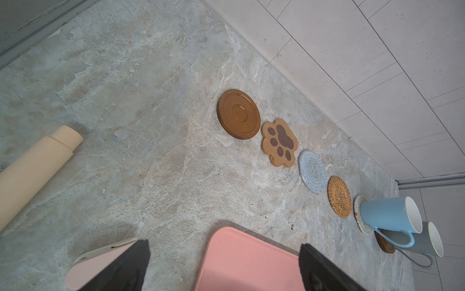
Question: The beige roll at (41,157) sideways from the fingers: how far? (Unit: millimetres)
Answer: Roughly 201 millimetres to the left.

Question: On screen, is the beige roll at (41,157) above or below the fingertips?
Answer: The beige roll at (41,157) appears above the fingertips in the 2D image.

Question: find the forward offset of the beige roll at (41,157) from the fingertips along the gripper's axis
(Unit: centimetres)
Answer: 9.2 centimetres from the fingertips.

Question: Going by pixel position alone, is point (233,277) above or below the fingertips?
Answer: Point (233,277) appears below the fingertips in the image.

